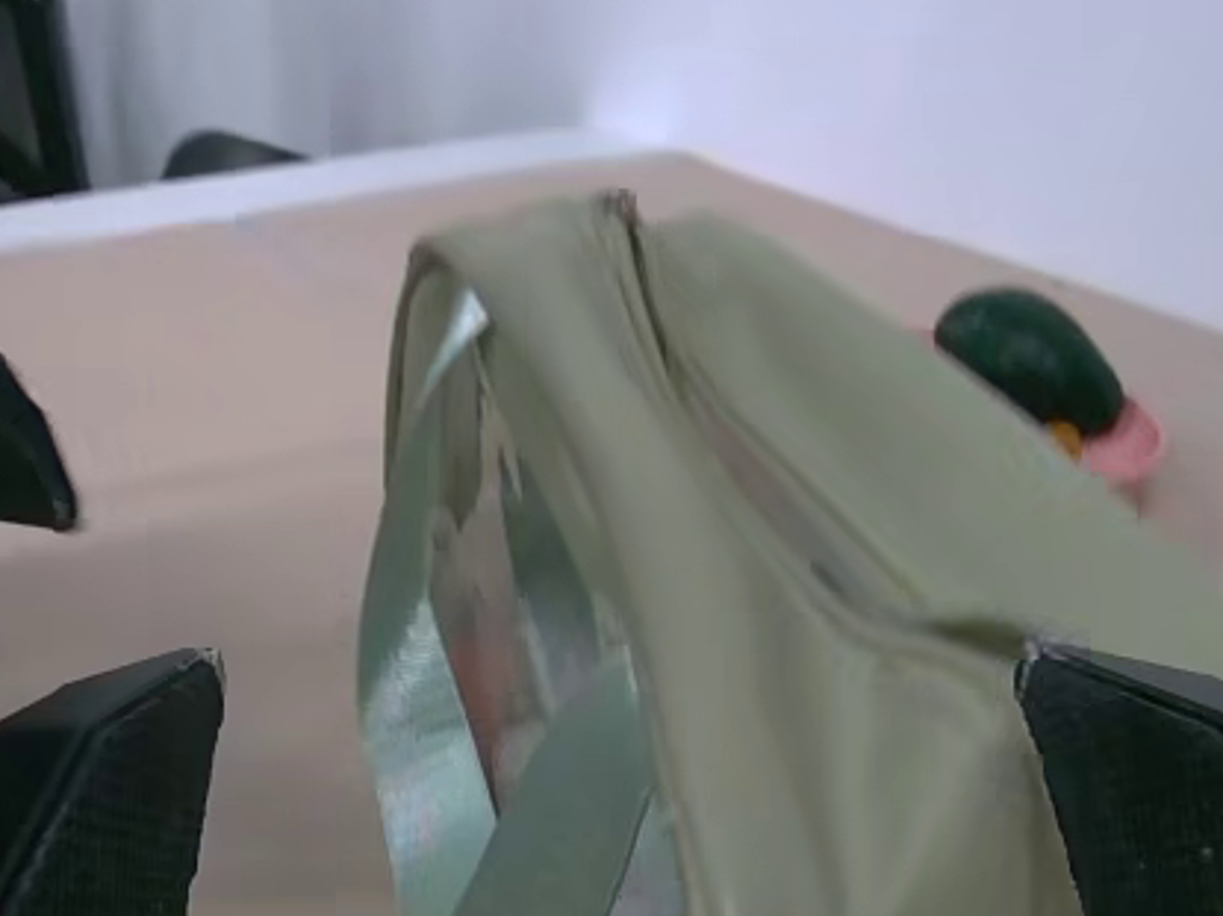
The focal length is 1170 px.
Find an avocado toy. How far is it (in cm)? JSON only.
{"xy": [1071, 387], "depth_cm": 50.2}
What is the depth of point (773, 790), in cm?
10.0
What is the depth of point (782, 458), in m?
0.146
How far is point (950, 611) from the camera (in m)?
0.110
